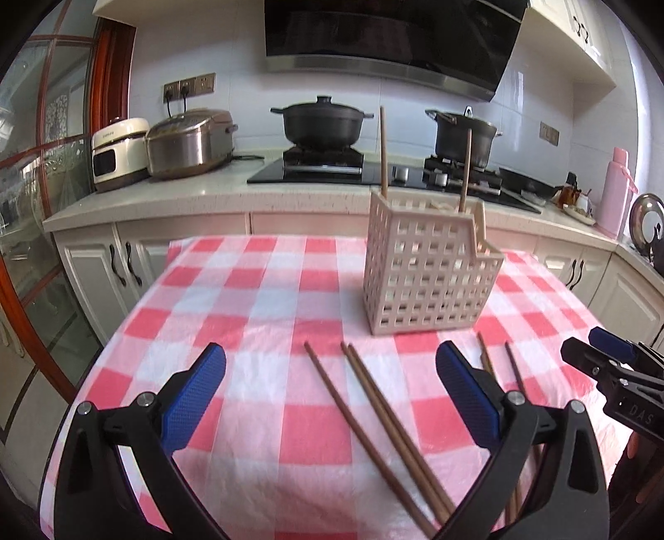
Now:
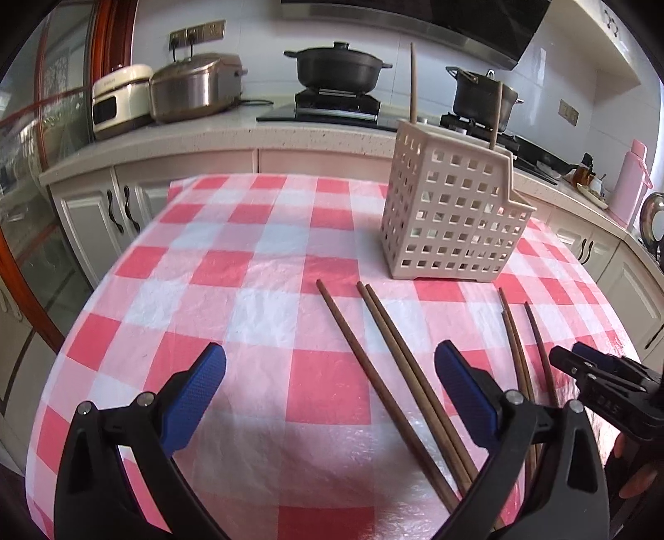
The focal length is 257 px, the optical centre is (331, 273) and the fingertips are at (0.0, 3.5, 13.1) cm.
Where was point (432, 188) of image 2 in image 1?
[401, 255]
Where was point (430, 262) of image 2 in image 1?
[406, 319]
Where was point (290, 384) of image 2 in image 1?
[283, 432]
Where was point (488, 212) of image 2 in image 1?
[458, 269]
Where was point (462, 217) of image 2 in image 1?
[432, 277]
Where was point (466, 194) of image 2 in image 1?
[434, 256]
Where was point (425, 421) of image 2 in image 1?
[402, 460]
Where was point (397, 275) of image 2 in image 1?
[377, 333]
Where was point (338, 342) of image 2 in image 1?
[324, 397]
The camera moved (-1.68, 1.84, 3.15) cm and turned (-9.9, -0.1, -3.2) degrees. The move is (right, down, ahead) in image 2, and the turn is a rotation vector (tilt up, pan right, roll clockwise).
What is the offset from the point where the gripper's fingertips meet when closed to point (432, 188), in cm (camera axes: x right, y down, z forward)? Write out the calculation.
Match in image 1: (401, 255)
Lens distortion: too large to triangulate
Estimated depth ≈ 18.8 cm
Right of the camera ≈ 8.2 cm
Down from the camera ≈ -6.9 cm
Offset = (right, down, depth) − fingertips = (8.2, -6.9, 18.8) − (0.0, 3.5, 13.1) = (8.2, -10.4, 5.7) cm
Between the fingers? no
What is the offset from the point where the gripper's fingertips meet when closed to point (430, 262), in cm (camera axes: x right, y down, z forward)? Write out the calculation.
Match in image 1: (406, 319)
Lens distortion: too large to triangulate
Estimated depth ≈ 24.1 cm
Right of the camera ≈ 9.8 cm
Down from the camera ≈ -1.1 cm
Offset = (right, down, depth) − fingertips = (9.8, -1.1, 24.1) − (0.0, 3.5, 13.1) = (9.8, -4.6, 11.0) cm
Between the fingers? no
